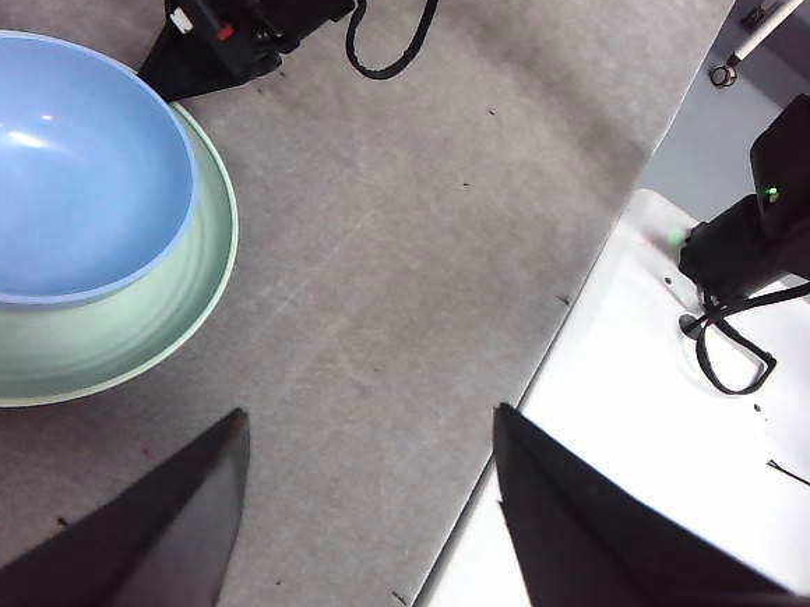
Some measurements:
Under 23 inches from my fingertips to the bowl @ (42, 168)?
Yes.
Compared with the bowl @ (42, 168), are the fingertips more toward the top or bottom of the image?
The fingertips are closer to the bottom edge than the bowl @ (42, 168).
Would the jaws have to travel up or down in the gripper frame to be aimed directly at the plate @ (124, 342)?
Move down.
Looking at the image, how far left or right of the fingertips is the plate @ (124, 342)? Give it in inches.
About 4.5 inches left.
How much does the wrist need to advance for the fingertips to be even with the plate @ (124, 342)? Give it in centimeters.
15.6 centimeters from the fingertips.
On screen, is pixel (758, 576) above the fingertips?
No.
